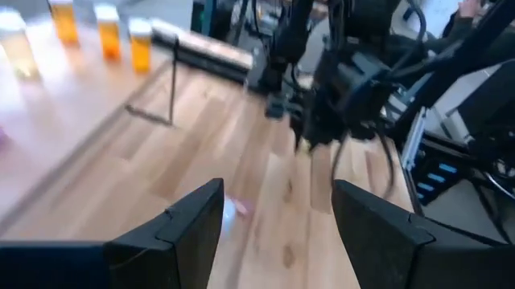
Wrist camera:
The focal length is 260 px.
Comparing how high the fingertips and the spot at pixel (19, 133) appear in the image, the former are lower.
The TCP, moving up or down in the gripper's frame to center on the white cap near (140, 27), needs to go 9 cm up.
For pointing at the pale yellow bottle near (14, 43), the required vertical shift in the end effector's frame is up.
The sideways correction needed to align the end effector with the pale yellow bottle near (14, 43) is 27 cm left.
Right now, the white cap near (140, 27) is 32 cm from the gripper tips.
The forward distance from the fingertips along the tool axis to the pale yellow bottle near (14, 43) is 20 cm.
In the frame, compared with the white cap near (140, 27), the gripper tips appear lower.
